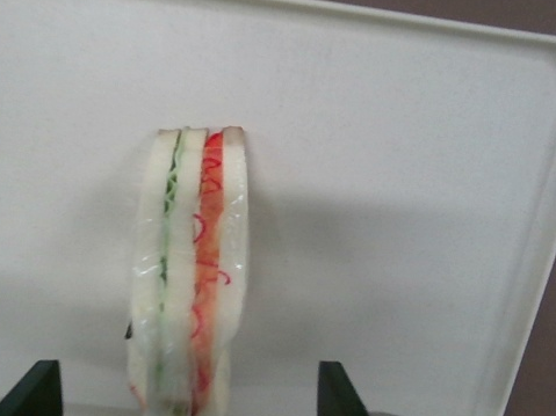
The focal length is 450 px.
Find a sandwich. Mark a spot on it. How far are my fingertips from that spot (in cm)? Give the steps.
Where the fingertips would meet: at (193, 369), depth ≈ 16.3 cm
Sandwich: at (188, 300), depth ≈ 18.4 cm
Forward = object depth - fingertip depth = 18.4 - 16.3 = 2.1 cm
Right of the fingertips ≈ -0.4 cm
Down from the fingertips ≈ -2.1 cm
Straight-line distance = sqrt(forward^2 + right^2 + down^2) = sqrt(2.1^2 + (-0.4)^2 + (-2.1)^2) = 3.0 cm
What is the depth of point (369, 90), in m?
0.235
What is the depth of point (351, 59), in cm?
23.1
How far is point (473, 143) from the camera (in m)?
0.243
